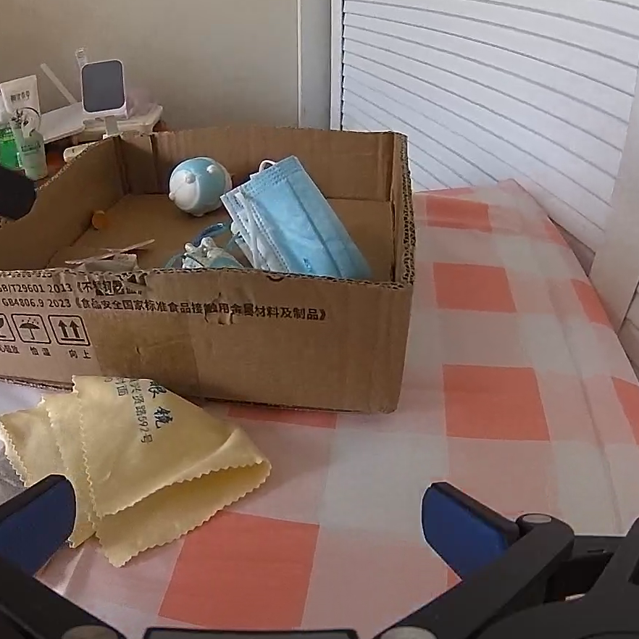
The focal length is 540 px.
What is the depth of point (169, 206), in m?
0.44
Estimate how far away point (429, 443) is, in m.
0.25
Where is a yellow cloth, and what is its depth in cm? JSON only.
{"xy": [150, 464], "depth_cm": 23.0}
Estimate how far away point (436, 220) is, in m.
0.42
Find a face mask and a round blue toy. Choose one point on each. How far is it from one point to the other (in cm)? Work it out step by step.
Face mask: pixel (287, 229), depth ≈ 29.2 cm
Round blue toy: pixel (198, 183), depth ≈ 38.9 cm
Offset across the image ≈ 8.5 cm
Depth offset = 38.9 - 29.2 = 9.7 cm
Straight-line distance = sqrt(offset across the image^2 + depth offset^2) = sqrt(8.5^2 + 9.7^2) = 12.9 cm
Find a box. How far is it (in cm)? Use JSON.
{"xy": [290, 340], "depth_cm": 23.6}
